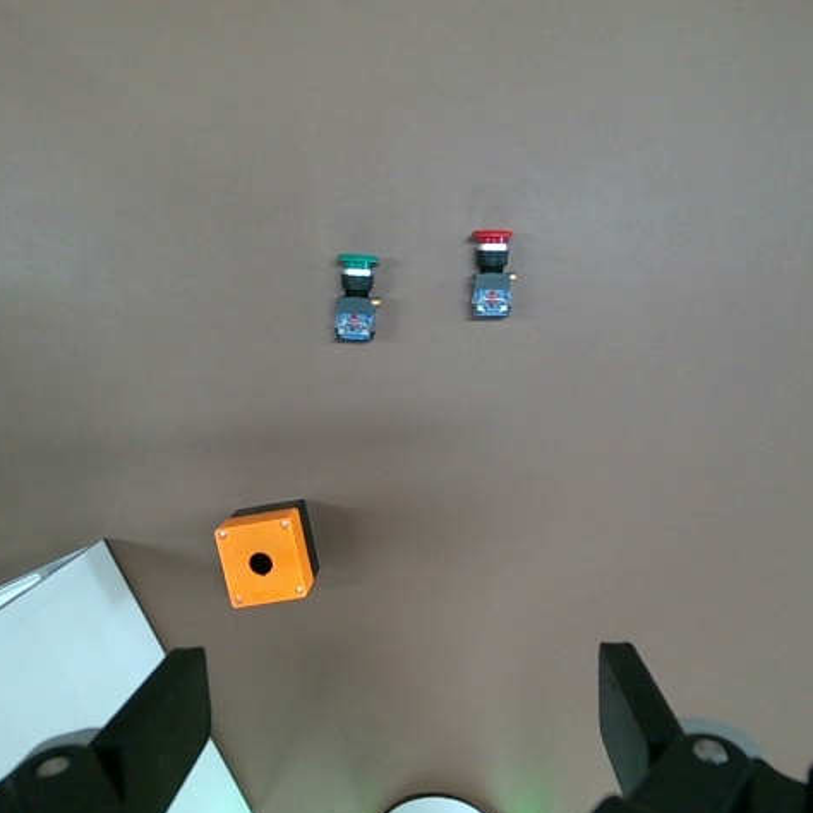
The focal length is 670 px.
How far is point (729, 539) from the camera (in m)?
0.665
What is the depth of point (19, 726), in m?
0.473
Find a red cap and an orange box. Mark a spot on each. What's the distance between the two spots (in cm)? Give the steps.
Red cap: at (484, 235), depth ≈ 60.2 cm
Orange box: at (266, 544), depth ≈ 60.7 cm
Offset across the image ≈ 34.5 cm
Depth offset = 60.7 − 60.2 = 0.5 cm
Total distance = √(offset across the image² + depth offset²) = √(34.5² + 0.5²) = 34.5 cm
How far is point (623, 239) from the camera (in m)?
0.619
